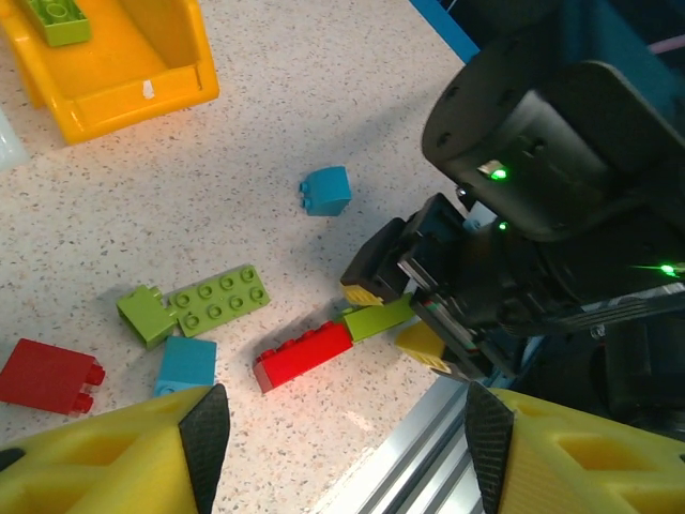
Would a small move of the gripper to the camera's left take it farther from the red block at (x=46, y=377)? -> no
If you covered the left half of this photo with your hand, would most of the red block at (x=46, y=377) still be visible? -> no
If the green lego at (x=206, y=305) were pushed sideways toward the image's middle, would it go left or right? -> right
